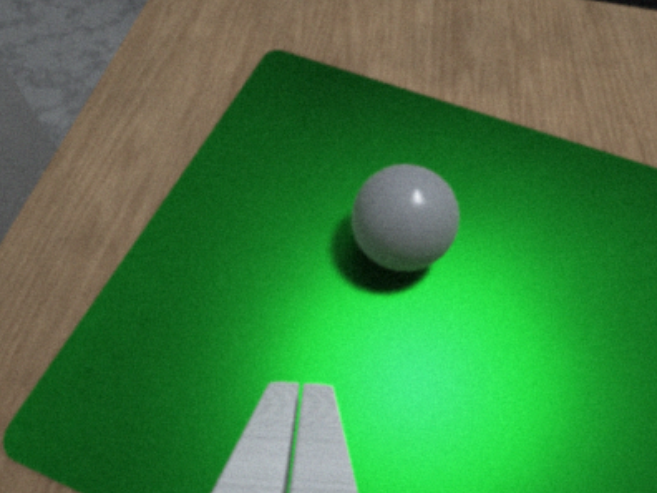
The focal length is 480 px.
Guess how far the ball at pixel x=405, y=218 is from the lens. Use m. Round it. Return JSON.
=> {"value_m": 0.23}
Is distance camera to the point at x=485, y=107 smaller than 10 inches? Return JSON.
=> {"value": false}
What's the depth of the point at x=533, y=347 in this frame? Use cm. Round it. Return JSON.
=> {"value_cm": 26}
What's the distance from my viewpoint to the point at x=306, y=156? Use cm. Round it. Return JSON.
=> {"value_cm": 31}
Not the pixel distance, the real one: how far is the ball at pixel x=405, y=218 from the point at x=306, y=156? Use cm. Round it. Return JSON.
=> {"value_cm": 10}
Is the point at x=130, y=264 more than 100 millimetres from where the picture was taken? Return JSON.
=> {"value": true}
